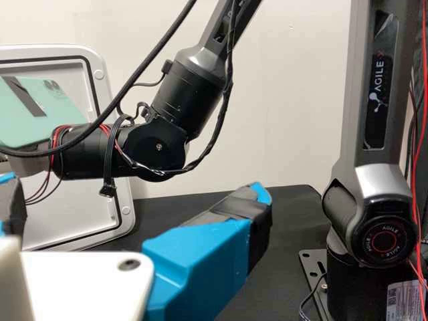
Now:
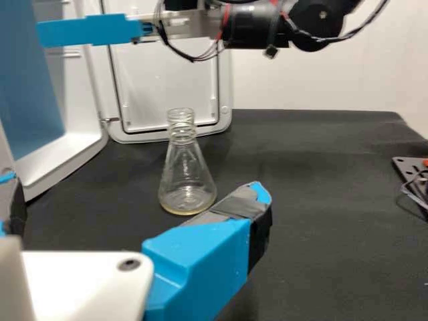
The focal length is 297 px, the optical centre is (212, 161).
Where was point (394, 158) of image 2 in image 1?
[300, 253]
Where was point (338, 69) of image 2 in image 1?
[244, 151]
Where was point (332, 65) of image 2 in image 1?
[238, 147]
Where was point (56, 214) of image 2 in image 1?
out of view
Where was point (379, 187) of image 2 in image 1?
[283, 300]
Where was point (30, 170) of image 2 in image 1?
out of view
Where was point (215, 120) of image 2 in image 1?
[117, 223]
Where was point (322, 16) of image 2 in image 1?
[159, 148]
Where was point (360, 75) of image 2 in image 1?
[266, 154]
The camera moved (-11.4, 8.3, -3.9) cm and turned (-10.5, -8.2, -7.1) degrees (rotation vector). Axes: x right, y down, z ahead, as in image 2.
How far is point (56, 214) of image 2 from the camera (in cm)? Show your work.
Match in image 1: out of view, so can't triangulate
Estimated depth ≈ 41.6 cm
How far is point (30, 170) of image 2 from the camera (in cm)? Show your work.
Match in image 1: out of view, so can't triangulate
Estimated depth ≈ 47.4 cm
